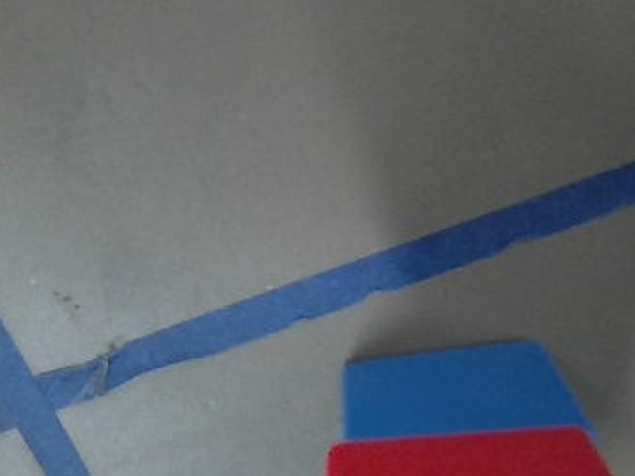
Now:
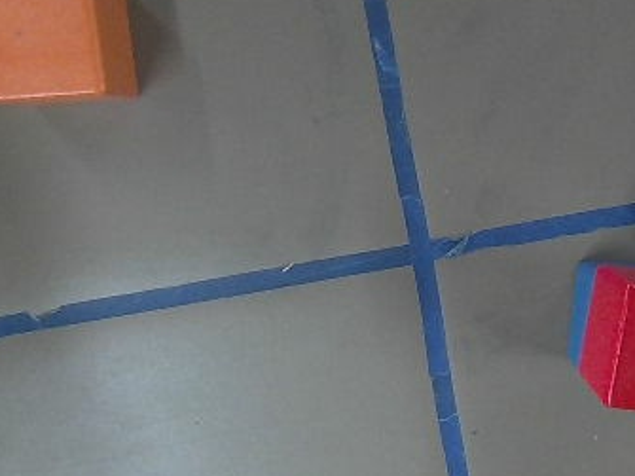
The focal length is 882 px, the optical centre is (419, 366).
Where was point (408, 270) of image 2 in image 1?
[12, 437]
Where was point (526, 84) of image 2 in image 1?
[132, 27]
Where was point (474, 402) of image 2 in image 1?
out of view
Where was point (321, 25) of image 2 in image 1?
out of view
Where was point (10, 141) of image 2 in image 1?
out of view
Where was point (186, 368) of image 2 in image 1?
out of view
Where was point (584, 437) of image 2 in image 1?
out of view
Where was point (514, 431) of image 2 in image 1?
out of view
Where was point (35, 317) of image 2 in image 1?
out of view
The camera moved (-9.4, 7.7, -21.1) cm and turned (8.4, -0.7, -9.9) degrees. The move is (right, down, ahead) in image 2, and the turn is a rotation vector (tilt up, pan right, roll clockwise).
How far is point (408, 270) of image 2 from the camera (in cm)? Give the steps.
Same point in image 1: (12, 437)
Lens distortion: small
Corrected for the turn = (12, 437) rotated by (-8.4, 0.7, 9.9) degrees = (1, 496)
Disparity in x = 1 - 408 = -407 px
Pixels from centre = 1 - 419 = -418 px
Depth = (focal length · move right - pixels from centre · move ahead) / disparity = (882 · (-9.4) - (-418) · (-21.1)) / (-407) = (-8290.8 - 8819.8) / (-407) = -17110.6 / (-407) = 42.0 cm
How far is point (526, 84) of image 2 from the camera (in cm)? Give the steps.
Same point in image 1: (132, 27)
Lens distortion: small
Corrected for the turn = (132, 27) rotated by (-8.4, 0.7, 9.9) degrees = (205, 128)
Disparity in x = 205 - 526 = -321 px
Pixels from centre = 205 - 419 = -214 px
Depth = (focal length · move right - pixels from centre · move ahead) / disparity = (882 · (-9.4) - (-214) · (-21.1)) / (-321) = (-8290.8 - 4515.4) / (-321) = -12806.2 / (-321) = 39.9 cm
